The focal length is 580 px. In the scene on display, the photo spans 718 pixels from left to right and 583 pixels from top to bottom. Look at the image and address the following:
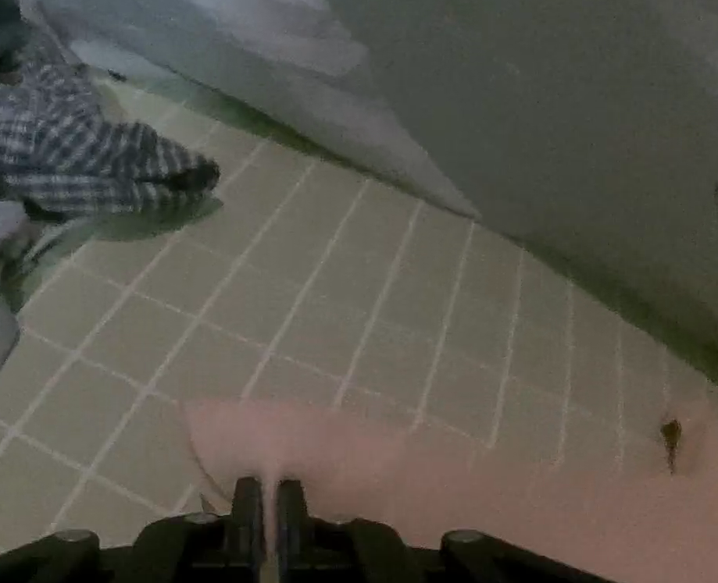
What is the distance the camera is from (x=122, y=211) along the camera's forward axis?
28.5cm

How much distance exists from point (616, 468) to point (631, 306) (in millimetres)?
137

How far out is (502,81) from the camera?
308mm

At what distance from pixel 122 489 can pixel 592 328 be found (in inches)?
11.18

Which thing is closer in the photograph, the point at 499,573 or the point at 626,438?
the point at 499,573

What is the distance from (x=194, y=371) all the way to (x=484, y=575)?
19.4 cm

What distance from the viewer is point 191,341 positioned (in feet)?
0.853

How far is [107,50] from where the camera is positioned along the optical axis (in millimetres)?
408

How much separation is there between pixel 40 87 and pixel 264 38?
0.475 feet

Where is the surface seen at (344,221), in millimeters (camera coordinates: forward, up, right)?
(353, 43, -8)

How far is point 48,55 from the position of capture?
1.107ft

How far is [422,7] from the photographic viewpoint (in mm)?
300

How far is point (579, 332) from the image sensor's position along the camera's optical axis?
0.340 meters

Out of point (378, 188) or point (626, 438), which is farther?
point (378, 188)

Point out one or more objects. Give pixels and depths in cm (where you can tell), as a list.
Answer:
- pink garment [543,506]
- green gridded sheet [269,295]: 29.3 cm

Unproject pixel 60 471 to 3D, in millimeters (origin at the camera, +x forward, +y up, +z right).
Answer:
(197, -69, -115)

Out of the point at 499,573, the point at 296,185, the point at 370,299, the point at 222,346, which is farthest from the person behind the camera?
the point at 296,185

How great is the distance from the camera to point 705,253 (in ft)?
1.006
